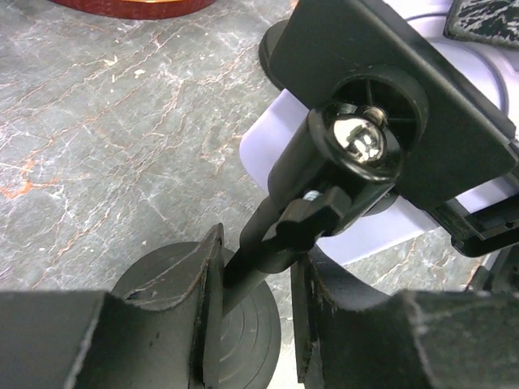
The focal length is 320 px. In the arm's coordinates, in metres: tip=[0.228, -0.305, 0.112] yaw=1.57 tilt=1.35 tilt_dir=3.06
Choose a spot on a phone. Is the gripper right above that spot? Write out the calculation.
Phone: pixel (277, 138)
Where the gripper would land: (260, 235)
Offset right in the picture ≈ -0.005 m, after correcting for the viewing angle (in raw pixels, the point is right of the landing spot)
Offset up in the picture ≈ 0.029 m
Picture right, in the arm's axes = (cos(yaw), sin(yaw)) = (cos(1.57), sin(1.57)) = (0.001, 1.000)
Picture up, in the arm's axes = (-sin(yaw), cos(yaw)) = (-1.000, 0.001)
Move = offset right · picture right + offset up · picture up = -0.005 · (0.001, 1.000) + 0.029 · (-1.000, 0.001) = (-0.029, -0.005) m
New position = tip + move = (0.228, -0.305) + (-0.029, -0.005) = (0.199, -0.310) m
Distance to move = √((-0.029)² + (-0.005)²) = 0.029 m
Lined up (within 0.02 m)? 0.029 ≥ 0.02, so no
